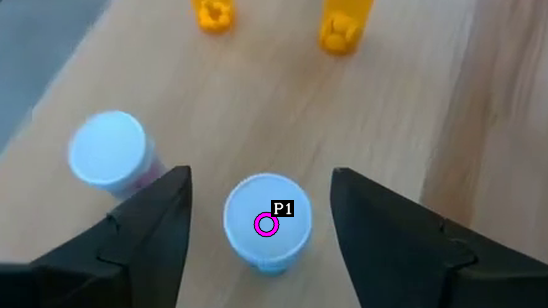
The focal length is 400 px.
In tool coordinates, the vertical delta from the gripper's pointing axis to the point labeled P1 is 14 mm down.
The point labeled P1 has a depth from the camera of 117 mm.
